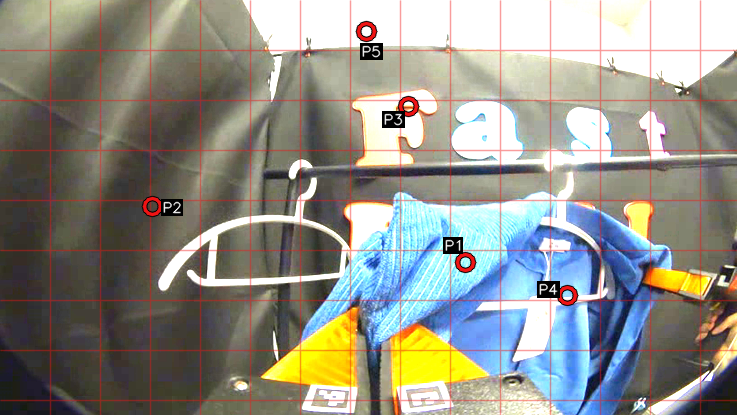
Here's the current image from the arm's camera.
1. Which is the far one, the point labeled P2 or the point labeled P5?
The point labeled P5
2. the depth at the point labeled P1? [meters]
~0.146 metres
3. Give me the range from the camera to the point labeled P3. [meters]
~0.913 metres
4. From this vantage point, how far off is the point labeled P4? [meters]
~0.271 metres
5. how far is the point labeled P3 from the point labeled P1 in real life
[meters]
~0.877 metres
